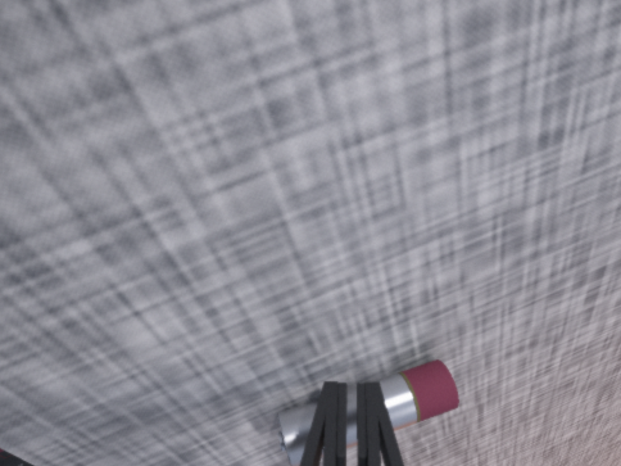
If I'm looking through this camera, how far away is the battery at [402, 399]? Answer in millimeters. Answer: Around 130 millimeters
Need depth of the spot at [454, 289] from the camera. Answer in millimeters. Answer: Around 121 millimeters
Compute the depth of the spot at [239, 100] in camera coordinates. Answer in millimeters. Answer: Around 70 millimeters
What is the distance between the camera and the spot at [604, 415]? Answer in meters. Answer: Around 0.236 meters
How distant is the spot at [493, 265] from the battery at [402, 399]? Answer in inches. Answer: Around 1.8 inches
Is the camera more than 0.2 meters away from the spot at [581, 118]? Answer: No
